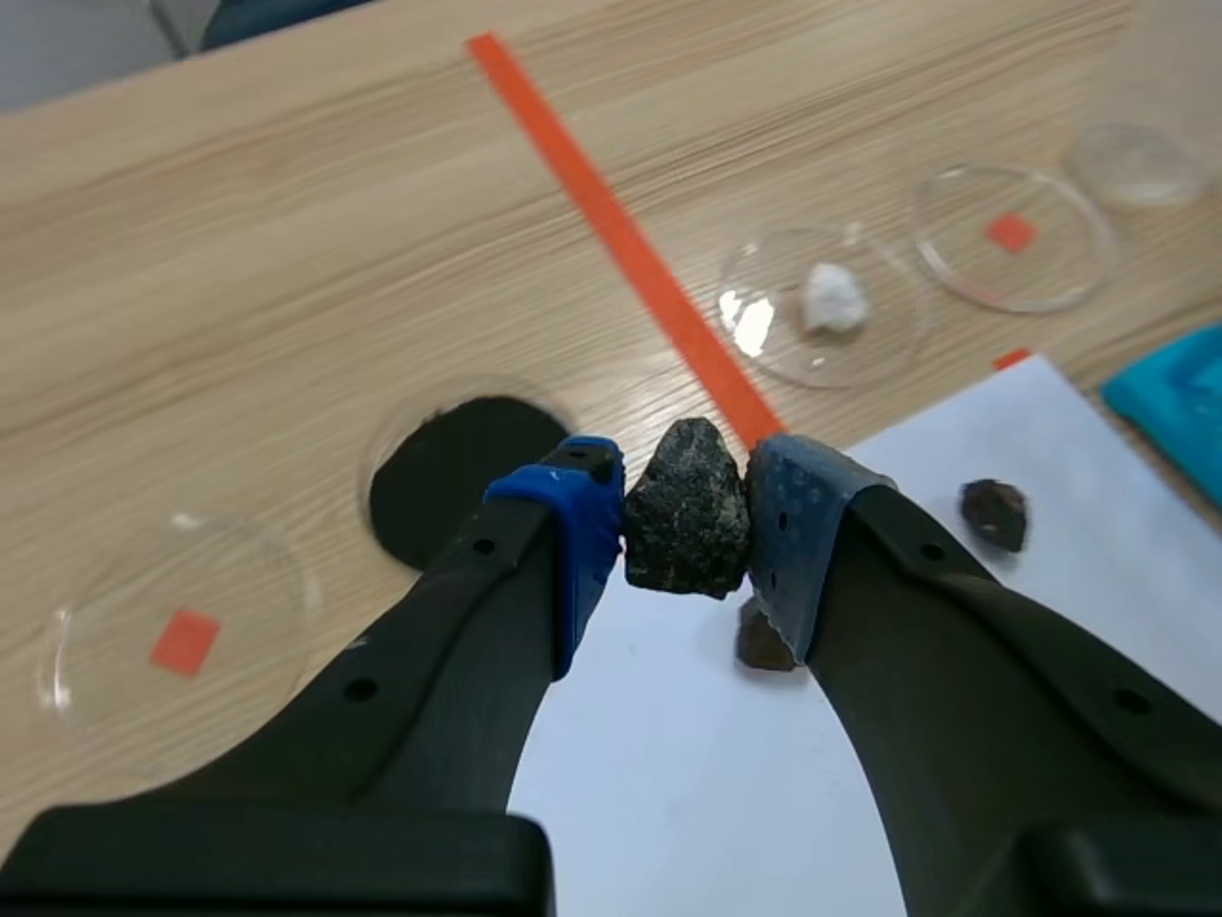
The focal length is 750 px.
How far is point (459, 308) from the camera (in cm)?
33.8
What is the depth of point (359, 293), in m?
0.343
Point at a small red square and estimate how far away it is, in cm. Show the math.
Position in the image: (188, 639)
Edges: (172, 668), (199, 614)
Span in the image = √((199 - 172)² + (668 - 614)²) = 60 px
True span ≈ 2.0 cm
Distance = focal length · true span / span in the image = 750 · 2.0 / 60 = 25.0 cm
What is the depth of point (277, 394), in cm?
31.8
